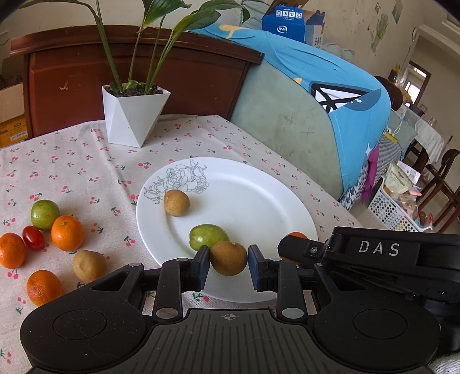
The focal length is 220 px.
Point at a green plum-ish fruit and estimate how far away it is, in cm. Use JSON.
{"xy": [208, 236], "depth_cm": 18.3}
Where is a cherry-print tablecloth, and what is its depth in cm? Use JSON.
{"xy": [72, 161], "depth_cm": 23.2}
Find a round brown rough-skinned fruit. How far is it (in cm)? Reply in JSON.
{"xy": [228, 257], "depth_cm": 13.7}
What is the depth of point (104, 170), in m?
0.24
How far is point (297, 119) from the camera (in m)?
0.40
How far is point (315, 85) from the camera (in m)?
0.35
